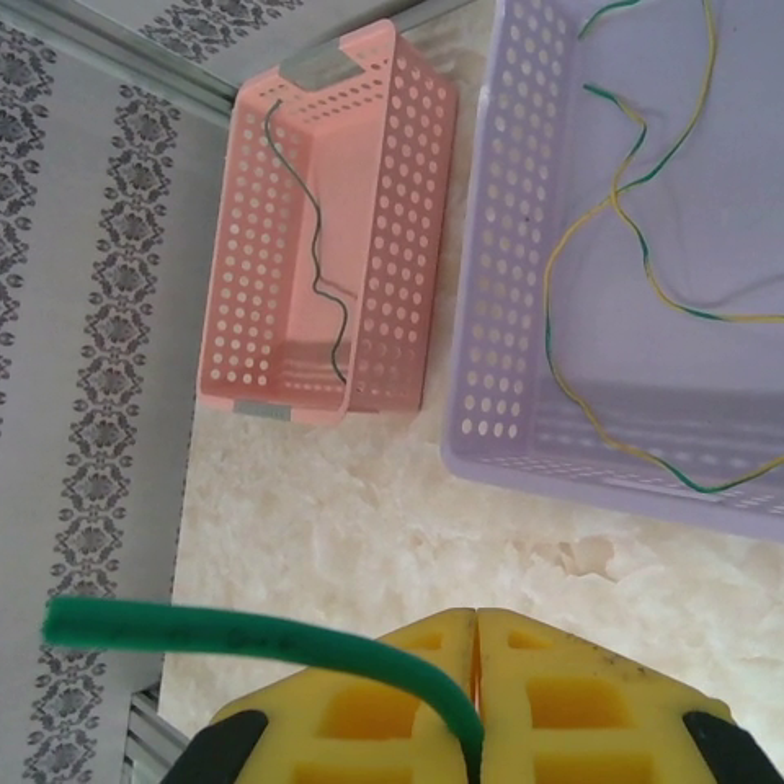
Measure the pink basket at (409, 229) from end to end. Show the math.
Real span ≈ 29.6 cm
Edges: (306, 422), (353, 32)
Apparent span = √((353 − 306)² + (422 − 32)²) = 393 px
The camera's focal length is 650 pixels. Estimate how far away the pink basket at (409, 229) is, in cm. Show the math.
Distance from the camera = focal length × real span / apparent span = 650 × 29.6 / 393 = 49.0 cm
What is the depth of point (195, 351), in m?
0.797
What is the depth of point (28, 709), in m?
0.674
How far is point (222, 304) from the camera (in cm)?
58.6
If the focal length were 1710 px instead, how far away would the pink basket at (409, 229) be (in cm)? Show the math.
Distance from the camera = focal length × real span / apparent span = 1710 × 29.6 / 393 = 128.8 cm
